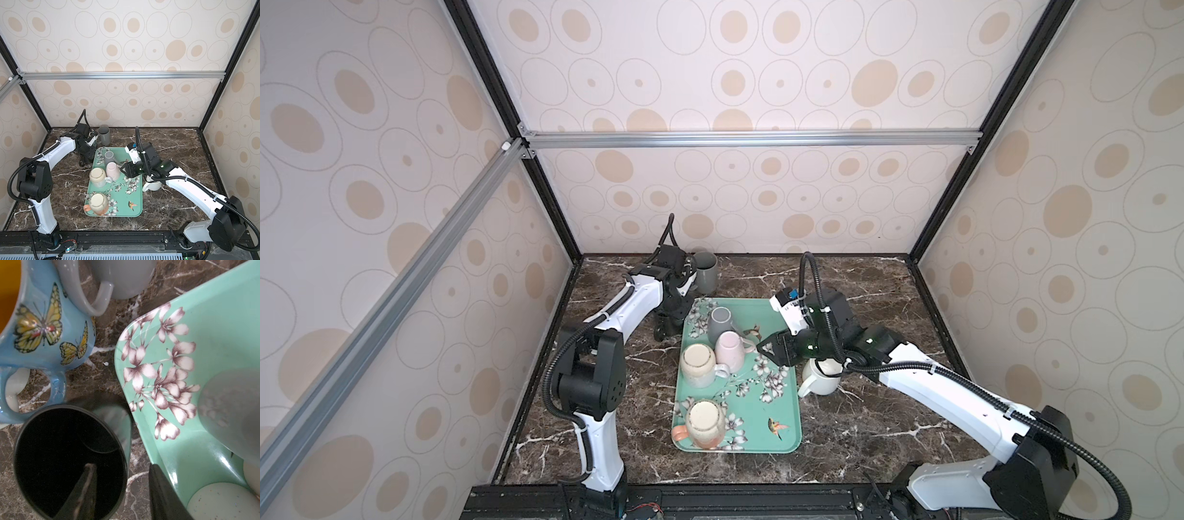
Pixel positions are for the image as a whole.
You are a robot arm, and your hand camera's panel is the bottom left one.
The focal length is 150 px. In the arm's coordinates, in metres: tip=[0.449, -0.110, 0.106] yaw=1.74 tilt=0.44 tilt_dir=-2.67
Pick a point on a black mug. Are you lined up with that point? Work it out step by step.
Black mug: pixel (63, 451)
Going straight down, the gripper lands at: (122, 472)
Error right in the picture ≈ -0.068 m
Error up in the picture ≈ -0.011 m (as if seen from straight overhead; perspective puts the point's pixel above the landing spot)
Picture right, in the arm's axes = (cos(yaw), sin(yaw)) = (cos(1.74), sin(1.74)) = (-0.168, 0.986)
Picture up, in the arm's axes = (-sin(yaw), cos(yaw)) = (-0.986, -0.168)
Move = error right * picture right + error up * picture up = -0.068 * (-0.168, 0.986) + (-0.011) * (-0.986, -0.168) = (0.022, -0.065) m
Goal = tip + move = (0.449, -0.110) + (0.022, -0.065) = (0.471, -0.175) m
Distance to move = sqrt(0.022^2 + (-0.065)^2) = 0.069 m
Lined up (within 0.02 m)? 0.069 >= 0.02, so no
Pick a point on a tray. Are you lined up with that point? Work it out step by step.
Tray: pixel (254, 327)
Going straight down, the gripper lands at: (122, 472)
Error right in the picture ≈ 0.131 m
Error up in the picture ≈ 0.110 m
Picture right, in the arm's axes = (cos(yaw), sin(yaw)) = (cos(1.74), sin(1.74)) = (-0.168, 0.986)
Picture up, in the arm's axes = (-sin(yaw), cos(yaw)) = (-0.986, -0.168)
Move = error right * picture right + error up * picture up = 0.131 * (-0.168, 0.986) + 0.110 * (-0.986, -0.168) = (-0.130, 0.111) m
Goal = tip + move = (0.449, -0.110) + (-0.130, 0.111) = (0.319, 0.001) m
Distance to move = sqrt((-0.130)^2 + 0.111^2) = 0.171 m
Lined up (within 0.02 m)? 0.171 >= 0.02, so no
